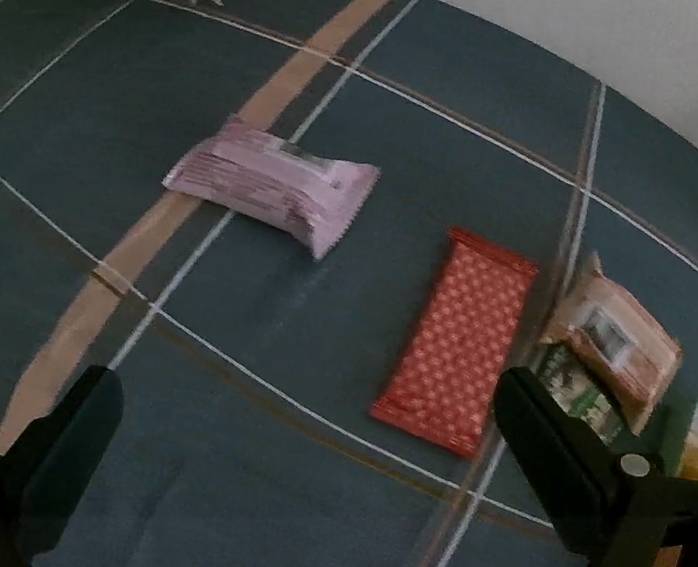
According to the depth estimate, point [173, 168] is 263mm from the camera.
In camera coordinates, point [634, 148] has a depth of 327mm.
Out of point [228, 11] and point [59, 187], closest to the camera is point [59, 187].
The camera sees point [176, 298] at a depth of 233mm.
